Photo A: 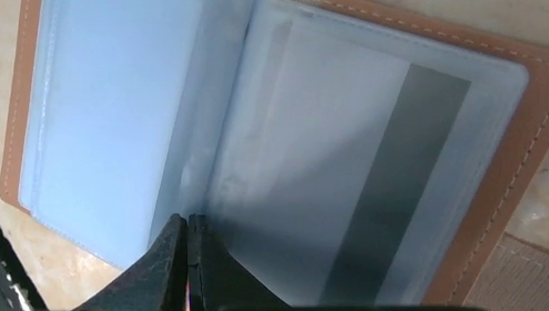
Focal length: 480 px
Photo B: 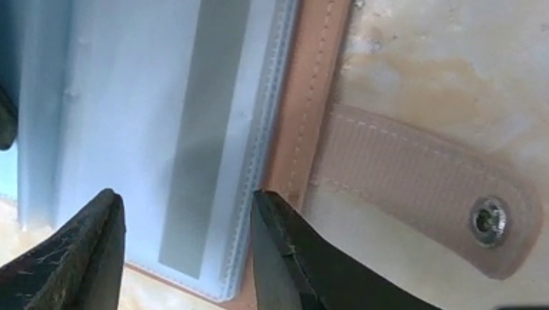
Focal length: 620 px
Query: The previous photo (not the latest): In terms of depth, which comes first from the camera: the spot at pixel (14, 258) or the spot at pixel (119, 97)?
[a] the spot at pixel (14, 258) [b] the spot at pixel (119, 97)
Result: b
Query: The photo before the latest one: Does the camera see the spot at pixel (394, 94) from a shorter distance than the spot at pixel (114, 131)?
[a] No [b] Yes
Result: b
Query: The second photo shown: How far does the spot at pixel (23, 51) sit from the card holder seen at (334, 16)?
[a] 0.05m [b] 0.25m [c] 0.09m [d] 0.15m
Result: c
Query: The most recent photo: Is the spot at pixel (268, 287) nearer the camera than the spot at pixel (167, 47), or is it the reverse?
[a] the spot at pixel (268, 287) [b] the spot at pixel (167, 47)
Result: a
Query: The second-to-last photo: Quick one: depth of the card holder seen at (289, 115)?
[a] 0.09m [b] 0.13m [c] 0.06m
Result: b
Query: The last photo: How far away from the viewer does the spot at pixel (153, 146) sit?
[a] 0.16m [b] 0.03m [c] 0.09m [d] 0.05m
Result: a
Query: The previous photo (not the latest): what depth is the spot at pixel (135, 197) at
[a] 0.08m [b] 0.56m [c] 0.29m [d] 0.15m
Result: d
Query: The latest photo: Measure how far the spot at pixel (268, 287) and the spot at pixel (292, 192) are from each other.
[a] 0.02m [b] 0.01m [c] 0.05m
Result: c
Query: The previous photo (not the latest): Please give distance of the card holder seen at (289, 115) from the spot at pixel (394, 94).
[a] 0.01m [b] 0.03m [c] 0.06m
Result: b
